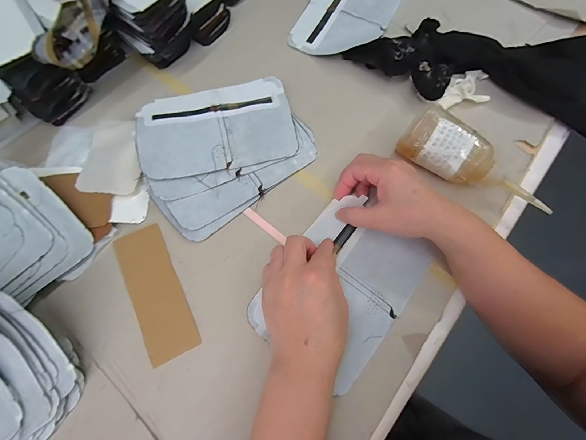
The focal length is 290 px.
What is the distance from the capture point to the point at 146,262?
1.072 ft

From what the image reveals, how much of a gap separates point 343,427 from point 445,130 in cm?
31.7

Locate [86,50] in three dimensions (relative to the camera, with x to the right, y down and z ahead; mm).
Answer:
(-236, -194, 333)

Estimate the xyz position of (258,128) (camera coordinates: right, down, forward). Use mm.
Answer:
(-46, -119, 378)

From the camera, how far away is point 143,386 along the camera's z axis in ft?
0.933

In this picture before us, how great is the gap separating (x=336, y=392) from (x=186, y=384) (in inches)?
5.76

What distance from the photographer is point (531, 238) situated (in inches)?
50.16

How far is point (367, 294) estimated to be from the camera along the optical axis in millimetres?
315

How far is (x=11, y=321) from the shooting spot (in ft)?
0.837

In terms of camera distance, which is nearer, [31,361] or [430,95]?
[31,361]

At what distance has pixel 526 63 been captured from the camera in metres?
0.387

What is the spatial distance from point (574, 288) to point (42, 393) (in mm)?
1689

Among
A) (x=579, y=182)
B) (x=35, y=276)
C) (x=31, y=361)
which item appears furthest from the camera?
(x=579, y=182)

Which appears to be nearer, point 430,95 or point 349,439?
point 349,439

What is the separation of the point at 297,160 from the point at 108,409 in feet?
1.078

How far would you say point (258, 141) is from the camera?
1.225ft

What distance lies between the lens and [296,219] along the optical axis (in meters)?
0.348

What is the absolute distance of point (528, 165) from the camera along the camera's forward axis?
0.372 meters

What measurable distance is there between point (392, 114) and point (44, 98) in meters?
0.437

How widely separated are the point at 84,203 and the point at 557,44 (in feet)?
2.144

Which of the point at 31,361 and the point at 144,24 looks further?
the point at 144,24

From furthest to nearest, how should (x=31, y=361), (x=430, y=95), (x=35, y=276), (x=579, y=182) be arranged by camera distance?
1. (x=579, y=182)
2. (x=430, y=95)
3. (x=35, y=276)
4. (x=31, y=361)

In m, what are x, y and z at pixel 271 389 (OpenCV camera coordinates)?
(-0.017, 0.135, 0.232)
